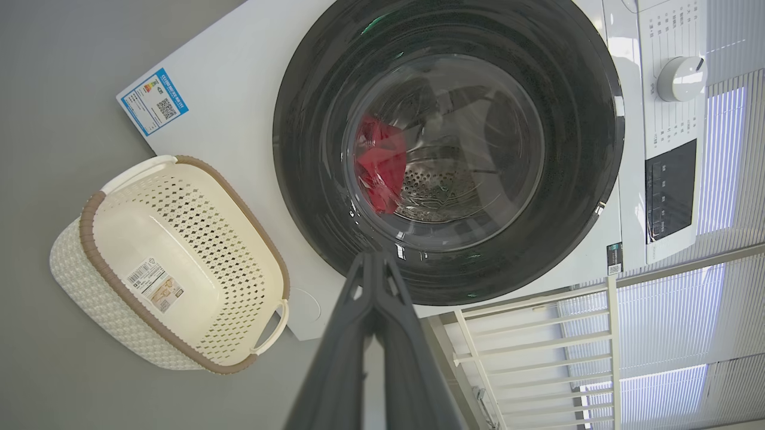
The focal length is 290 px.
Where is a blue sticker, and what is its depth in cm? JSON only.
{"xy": [155, 103], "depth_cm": 40.9}
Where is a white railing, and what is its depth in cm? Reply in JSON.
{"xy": [490, 357], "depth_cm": 140.6}
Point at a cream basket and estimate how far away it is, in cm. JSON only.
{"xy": [168, 269], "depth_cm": 43.5}
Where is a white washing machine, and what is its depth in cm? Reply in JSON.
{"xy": [466, 135], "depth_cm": 43.1}
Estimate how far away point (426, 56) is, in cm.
35.9
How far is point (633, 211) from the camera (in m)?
0.42
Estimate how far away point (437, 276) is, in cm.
46.2
